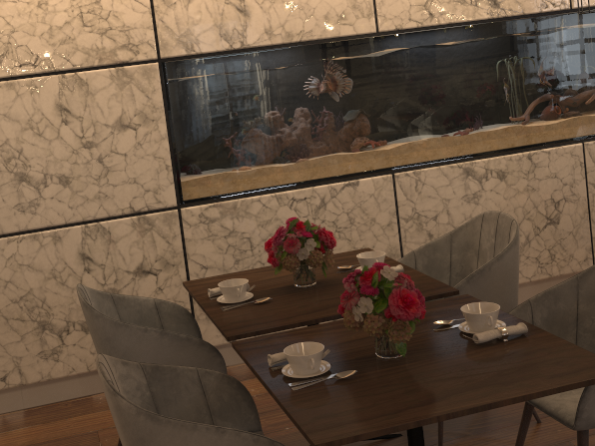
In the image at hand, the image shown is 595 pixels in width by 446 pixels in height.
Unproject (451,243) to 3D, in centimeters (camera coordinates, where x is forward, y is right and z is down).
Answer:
(413, 71, 9)

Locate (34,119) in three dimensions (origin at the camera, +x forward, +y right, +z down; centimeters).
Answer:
(442, -134, -53)

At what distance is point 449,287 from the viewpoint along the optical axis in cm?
342

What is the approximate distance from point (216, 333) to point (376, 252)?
4.62 ft

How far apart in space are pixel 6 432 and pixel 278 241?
1.83m

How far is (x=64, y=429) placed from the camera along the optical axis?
4.34 meters

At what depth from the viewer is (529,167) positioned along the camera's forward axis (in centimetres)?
532

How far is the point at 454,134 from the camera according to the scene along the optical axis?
516cm

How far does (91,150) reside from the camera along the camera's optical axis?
14.9 ft

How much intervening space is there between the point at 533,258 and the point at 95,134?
8.86ft

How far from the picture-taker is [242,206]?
4822mm

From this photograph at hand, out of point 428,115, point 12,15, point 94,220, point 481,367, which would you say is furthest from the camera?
point 428,115

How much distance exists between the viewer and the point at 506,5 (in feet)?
16.8

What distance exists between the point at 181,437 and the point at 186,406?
1.60ft

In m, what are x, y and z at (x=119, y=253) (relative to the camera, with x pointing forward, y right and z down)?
(4.66, -0.94, 0.16)

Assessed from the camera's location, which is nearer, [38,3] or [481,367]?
[481,367]

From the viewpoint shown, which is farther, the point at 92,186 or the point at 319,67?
the point at 319,67

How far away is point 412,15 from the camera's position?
4.95m

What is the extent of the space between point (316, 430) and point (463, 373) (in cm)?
51

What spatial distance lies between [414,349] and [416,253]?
1.36 m

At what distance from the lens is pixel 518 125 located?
17.3 feet

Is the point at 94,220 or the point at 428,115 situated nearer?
the point at 94,220

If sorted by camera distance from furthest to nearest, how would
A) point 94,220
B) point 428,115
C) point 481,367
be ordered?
point 428,115 > point 94,220 > point 481,367
